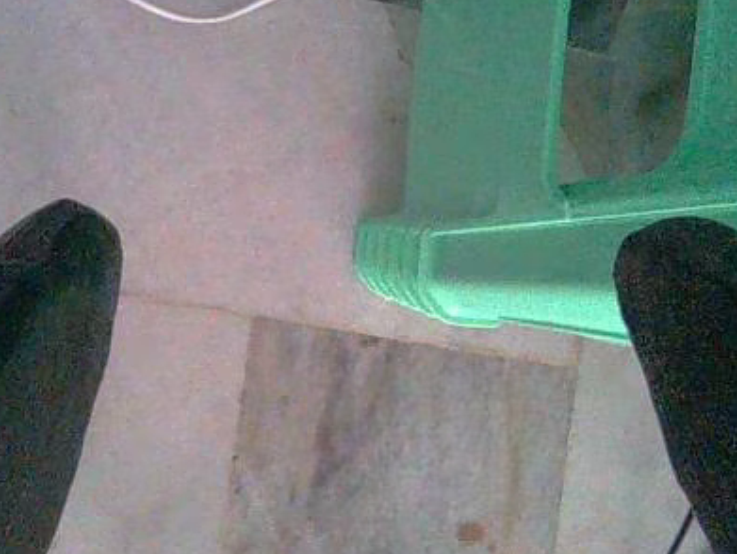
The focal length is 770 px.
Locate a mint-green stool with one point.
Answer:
(647, 44)

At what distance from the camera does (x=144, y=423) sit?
67.3cm

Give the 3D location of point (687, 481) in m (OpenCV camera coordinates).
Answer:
(0.035, 0.022, 0.090)

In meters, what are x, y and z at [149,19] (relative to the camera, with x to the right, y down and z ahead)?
(-0.192, -0.226, 0.643)

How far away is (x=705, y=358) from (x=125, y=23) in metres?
0.649

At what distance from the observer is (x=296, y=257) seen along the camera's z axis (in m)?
0.698

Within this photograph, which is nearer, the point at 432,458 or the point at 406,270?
the point at 406,270

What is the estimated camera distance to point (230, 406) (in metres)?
0.692

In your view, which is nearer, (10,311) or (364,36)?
(10,311)

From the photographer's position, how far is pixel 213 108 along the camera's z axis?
2.182ft

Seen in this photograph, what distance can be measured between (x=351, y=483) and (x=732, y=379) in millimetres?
678

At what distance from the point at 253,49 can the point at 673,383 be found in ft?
2.069

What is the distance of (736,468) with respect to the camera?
80 millimetres

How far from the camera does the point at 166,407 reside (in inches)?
26.67

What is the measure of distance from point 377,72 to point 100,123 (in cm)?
25.5

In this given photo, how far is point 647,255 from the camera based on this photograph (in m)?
0.099

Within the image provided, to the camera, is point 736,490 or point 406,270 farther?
point 406,270

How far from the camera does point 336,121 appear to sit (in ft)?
2.274
